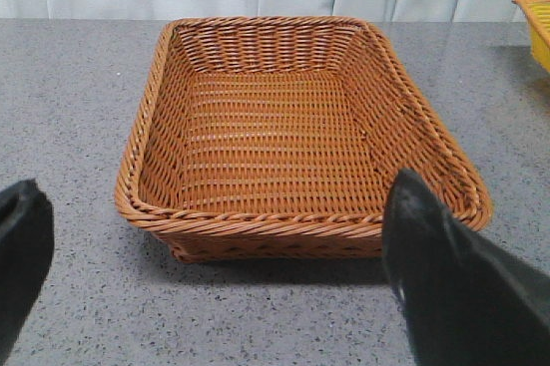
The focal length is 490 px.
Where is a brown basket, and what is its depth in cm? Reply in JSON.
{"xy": [277, 126], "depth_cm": 48.2}
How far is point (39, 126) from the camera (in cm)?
49.7
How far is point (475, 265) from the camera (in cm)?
7.5
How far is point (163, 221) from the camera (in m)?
0.29
